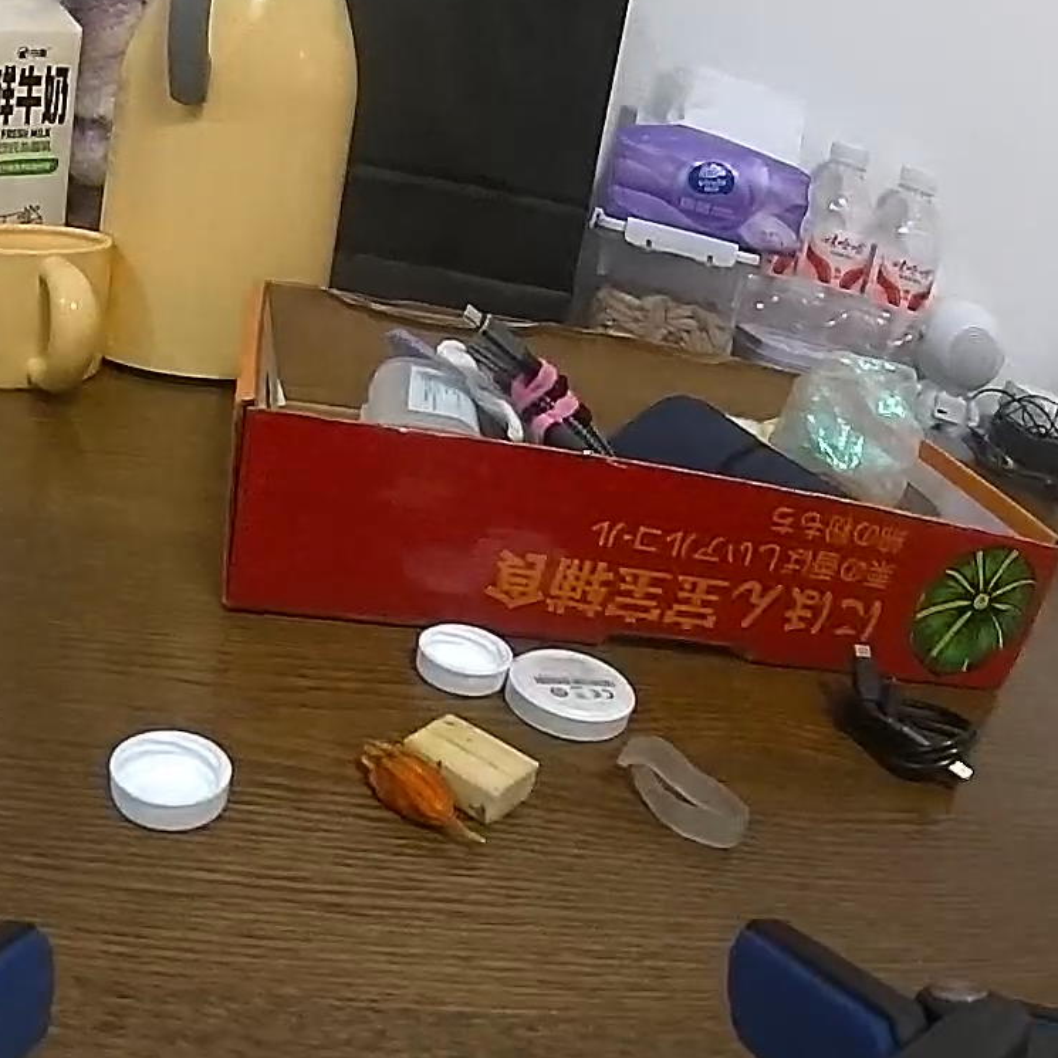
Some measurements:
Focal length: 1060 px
If the camera turned toward the white cap @ column 168, row 780 and badly overshot, from which edge of the view would the white cap @ column 168, row 780 leave, right or left?
right
If a spotlight crossed the photo starting at the right edge, would it light the red box @ column 348, row 516 after or before lighting the centre?
after
